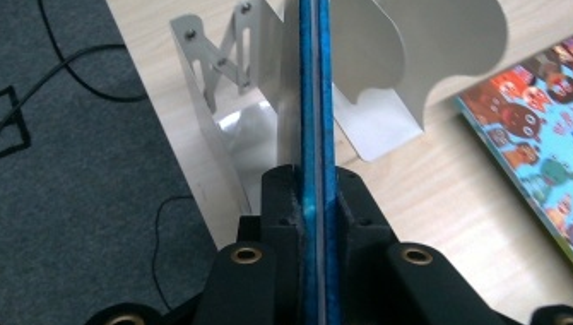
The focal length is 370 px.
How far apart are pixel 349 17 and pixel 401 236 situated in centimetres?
22.6

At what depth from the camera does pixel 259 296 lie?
60mm

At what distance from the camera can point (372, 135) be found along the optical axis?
0.428m

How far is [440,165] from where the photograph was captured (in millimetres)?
427

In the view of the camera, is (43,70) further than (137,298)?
Yes

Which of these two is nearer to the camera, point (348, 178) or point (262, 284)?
point (262, 284)

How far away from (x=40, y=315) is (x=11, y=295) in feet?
0.305

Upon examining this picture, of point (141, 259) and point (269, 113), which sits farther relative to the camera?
point (141, 259)

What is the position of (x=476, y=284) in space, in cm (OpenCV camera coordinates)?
(19.8, 12.8, 38.9)

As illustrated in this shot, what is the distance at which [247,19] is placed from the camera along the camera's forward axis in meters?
0.298

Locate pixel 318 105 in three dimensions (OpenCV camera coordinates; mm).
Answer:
(8, -14, 93)

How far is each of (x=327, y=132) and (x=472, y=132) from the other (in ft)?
1.359

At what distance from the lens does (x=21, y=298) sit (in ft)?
2.964

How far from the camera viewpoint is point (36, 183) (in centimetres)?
99.6

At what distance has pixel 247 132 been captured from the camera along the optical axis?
0.411m

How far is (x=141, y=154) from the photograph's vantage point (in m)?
1.051

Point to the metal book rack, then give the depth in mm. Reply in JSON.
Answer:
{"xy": [375, 50], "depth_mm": 327}

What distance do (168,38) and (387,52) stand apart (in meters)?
0.266
